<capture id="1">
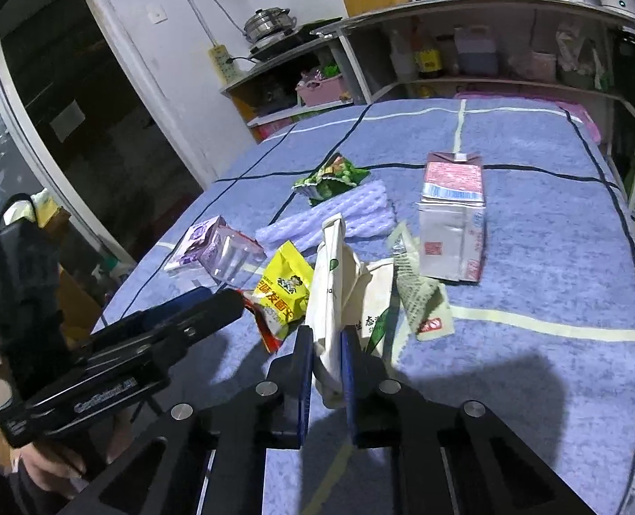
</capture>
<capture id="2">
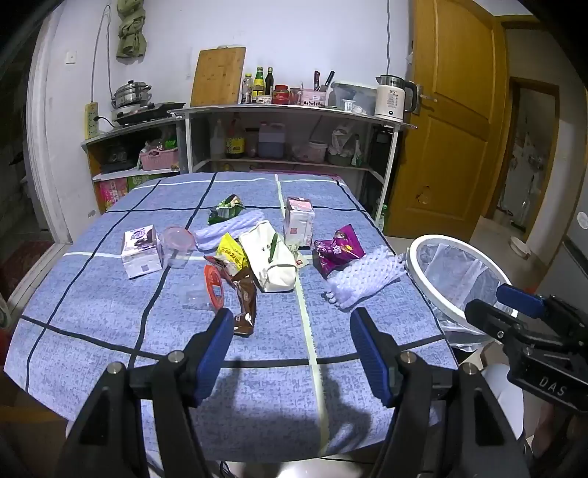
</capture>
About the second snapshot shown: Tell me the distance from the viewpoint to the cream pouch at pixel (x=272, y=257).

0.262m

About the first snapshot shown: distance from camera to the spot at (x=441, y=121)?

0.302m

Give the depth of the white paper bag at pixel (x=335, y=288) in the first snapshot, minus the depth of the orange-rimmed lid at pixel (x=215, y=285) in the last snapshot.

-0.084m

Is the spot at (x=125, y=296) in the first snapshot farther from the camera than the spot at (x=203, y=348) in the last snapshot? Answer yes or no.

yes

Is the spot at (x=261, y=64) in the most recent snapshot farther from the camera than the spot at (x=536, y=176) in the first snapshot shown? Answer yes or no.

yes

